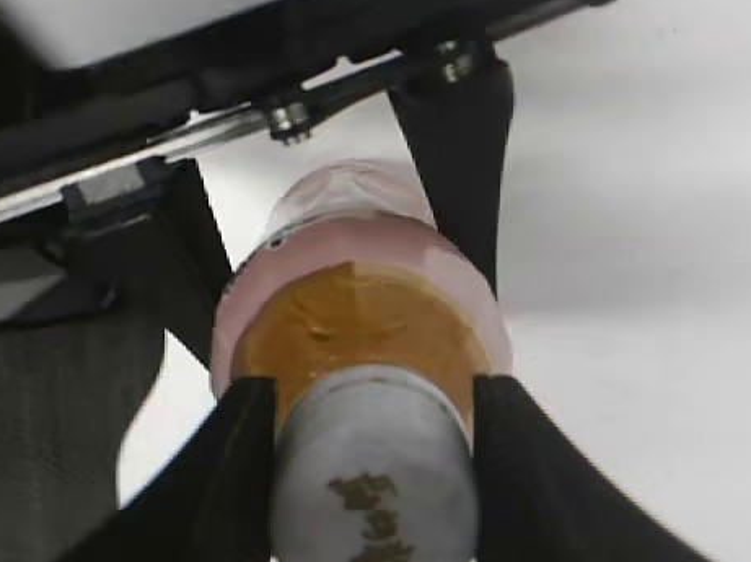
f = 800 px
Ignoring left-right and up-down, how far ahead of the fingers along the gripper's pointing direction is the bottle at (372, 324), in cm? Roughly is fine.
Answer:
approx. 3cm
